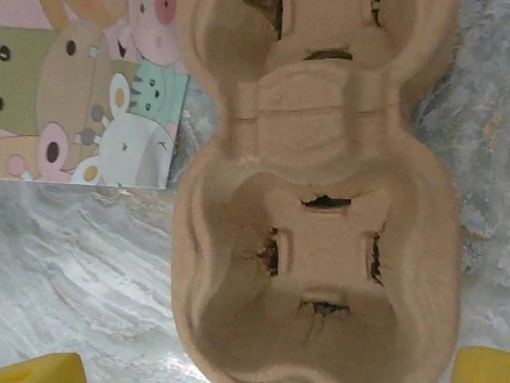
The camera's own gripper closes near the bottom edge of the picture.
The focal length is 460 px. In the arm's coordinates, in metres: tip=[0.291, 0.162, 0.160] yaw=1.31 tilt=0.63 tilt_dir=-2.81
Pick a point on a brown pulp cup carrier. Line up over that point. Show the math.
Brown pulp cup carrier: at (317, 252)
Going straight down, the gripper lands at: (363, 297)
Error right in the picture ~ -0.020 m
Error up in the picture ~ 0.020 m
Picture right, in the arm's axes = (cos(yaw), sin(yaw)) = (cos(1.31), sin(1.31)) = (0.258, 0.966)
Picture up, in the arm's axes = (-sin(yaw), cos(yaw)) = (-0.966, 0.258)
Move = error right * picture right + error up * picture up = -0.020 * (0.258, 0.966) + 0.020 * (-0.966, 0.258) = (-0.024, -0.014) m
Target = tip + move = (0.291, 0.162) + (-0.024, -0.014) = (0.267, 0.148) m
Length of the move = sqrt((-0.024)**2 + (-0.014)**2) = 0.028 m
Lined up before moving (within 0.02 m)? 0.028 >= 0.02, so no
